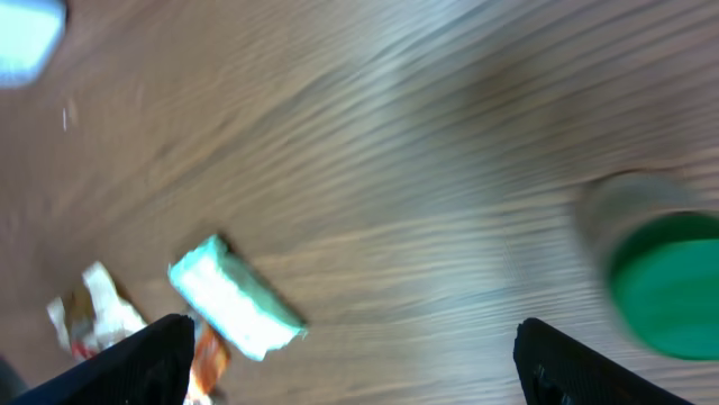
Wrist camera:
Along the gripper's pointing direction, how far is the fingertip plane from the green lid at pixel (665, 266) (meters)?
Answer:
about 0.057 meters
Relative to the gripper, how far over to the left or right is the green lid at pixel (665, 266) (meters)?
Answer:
0.131 meters right
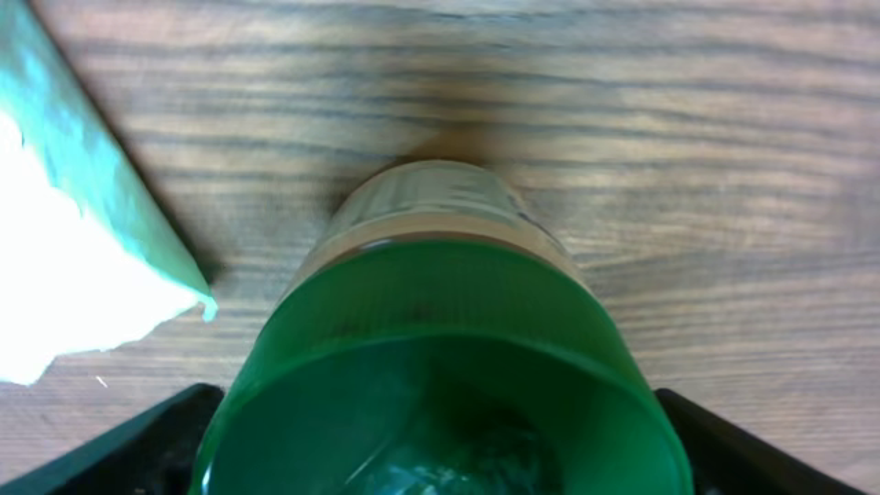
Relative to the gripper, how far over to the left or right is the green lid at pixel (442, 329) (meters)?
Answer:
0.001 meters right
